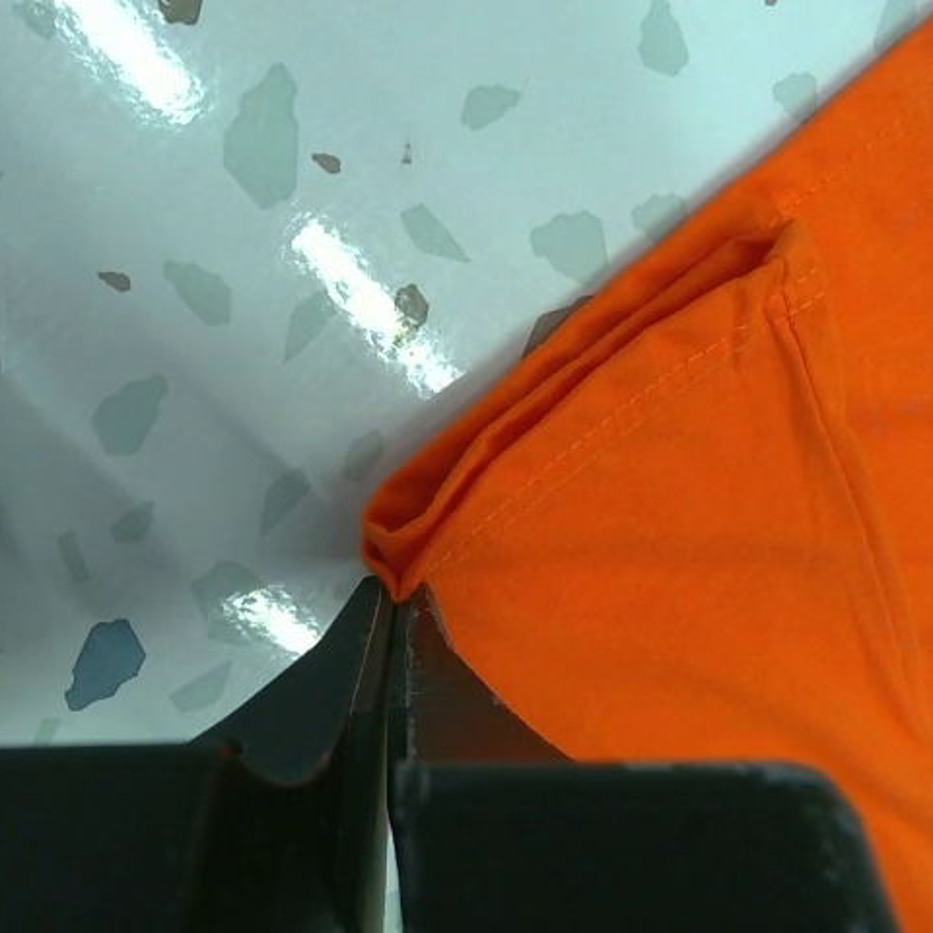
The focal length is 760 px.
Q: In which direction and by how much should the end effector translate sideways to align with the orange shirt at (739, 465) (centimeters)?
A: 7.8 centimetres to the right.
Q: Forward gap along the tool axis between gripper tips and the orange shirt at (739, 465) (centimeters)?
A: 3.6 centimetres.
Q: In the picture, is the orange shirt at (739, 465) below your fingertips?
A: No.
